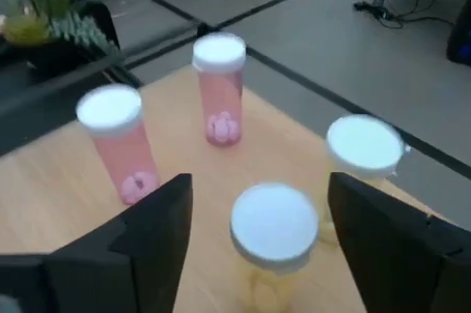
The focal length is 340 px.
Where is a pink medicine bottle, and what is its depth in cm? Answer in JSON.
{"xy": [220, 49], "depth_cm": 16.7}
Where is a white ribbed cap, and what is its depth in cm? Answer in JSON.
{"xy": [109, 107], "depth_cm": 13.9}
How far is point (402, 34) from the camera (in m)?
2.212
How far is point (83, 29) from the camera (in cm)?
50.8
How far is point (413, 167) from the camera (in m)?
1.447
